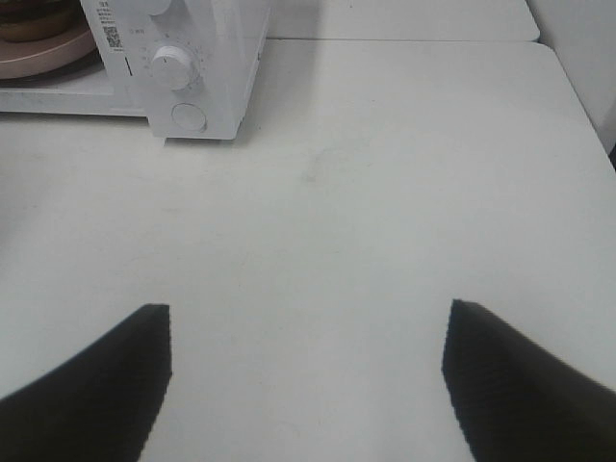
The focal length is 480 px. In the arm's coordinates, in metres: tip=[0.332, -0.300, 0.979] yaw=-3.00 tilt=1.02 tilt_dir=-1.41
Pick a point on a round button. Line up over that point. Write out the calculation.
Round button: at (189, 117)
Going straight down, the gripper lands: below the picture
Offset right in the picture: about -0.124 m
Offset up in the picture: about 0.344 m
Picture right, in the arm's axes = (cos(yaw), sin(yaw)) = (cos(-3.00), sin(-3.00)) = (-0.990, -0.141)
Picture up, in the arm's axes = (-sin(yaw), cos(yaw)) = (0.141, -0.990)
Move = offset right * picture right + offset up * picture up = -0.124 * (-0.990, -0.141) + 0.344 * (0.141, -0.990) = (0.171, -0.323) m
Goal = tip + move = (0.332, -0.300) + (0.171, -0.323) = (0.503, -0.623) m
Length of the move = sqrt(0.171^2 + (-0.323)^2) = 0.365 m
Lined up before the move (within 0.02 m)? 0.365 >= 0.02, so no
